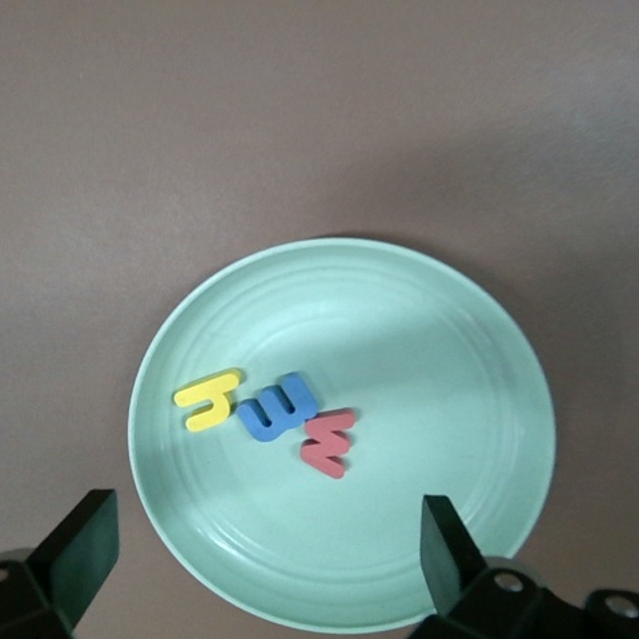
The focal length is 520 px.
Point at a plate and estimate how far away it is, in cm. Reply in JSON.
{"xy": [433, 360], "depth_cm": 25.1}
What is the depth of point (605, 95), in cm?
22.7
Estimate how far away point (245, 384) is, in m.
0.261
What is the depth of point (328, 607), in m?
0.267
